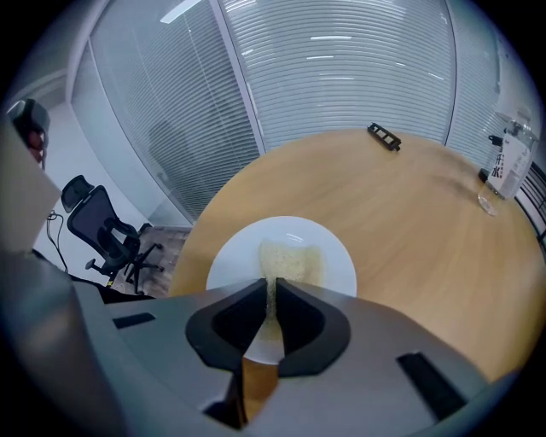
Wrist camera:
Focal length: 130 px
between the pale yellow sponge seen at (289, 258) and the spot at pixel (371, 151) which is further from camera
The spot at pixel (371, 151), it's more distant.
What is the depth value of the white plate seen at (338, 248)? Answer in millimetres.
About 123mm from the camera.
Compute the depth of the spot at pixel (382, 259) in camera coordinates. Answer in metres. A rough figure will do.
About 0.11m.
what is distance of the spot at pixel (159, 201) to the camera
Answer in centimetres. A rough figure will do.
116cm.
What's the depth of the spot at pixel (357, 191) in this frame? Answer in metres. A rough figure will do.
Close to 0.18m.
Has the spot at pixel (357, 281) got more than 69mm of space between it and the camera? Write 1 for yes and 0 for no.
1
